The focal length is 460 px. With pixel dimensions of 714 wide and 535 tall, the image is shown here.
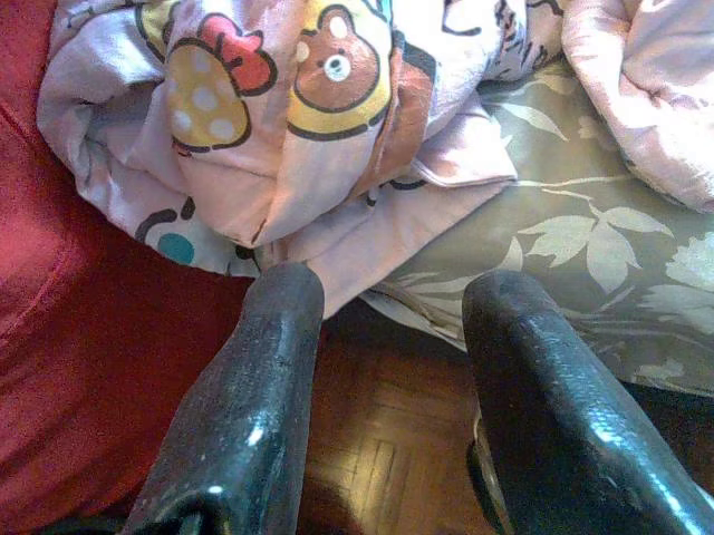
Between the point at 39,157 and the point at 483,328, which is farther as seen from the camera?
the point at 39,157

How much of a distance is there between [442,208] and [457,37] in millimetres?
97

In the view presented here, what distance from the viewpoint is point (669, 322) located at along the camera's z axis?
0.296m

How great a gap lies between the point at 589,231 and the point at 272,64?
20.9 centimetres

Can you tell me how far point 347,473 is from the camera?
62.2 cm

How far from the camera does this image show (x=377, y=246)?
291 mm

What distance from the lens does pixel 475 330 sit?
0.094 metres

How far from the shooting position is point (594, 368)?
0.063 meters

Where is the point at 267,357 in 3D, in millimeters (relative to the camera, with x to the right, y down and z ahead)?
(-13, 13, 65)

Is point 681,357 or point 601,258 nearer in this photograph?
point 601,258

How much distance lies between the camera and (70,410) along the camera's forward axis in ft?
1.129

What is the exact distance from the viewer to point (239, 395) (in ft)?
0.194

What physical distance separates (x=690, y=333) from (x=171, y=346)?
422mm

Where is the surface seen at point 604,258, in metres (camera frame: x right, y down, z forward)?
(0.156, -0.008, 0.276)

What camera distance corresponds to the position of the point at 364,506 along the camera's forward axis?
60.4 cm

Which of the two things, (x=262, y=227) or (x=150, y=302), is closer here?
(x=262, y=227)

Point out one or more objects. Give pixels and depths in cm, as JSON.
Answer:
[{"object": "wooden floor", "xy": [368, 447], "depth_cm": 62.7}]

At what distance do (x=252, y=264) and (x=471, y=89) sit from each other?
206 millimetres
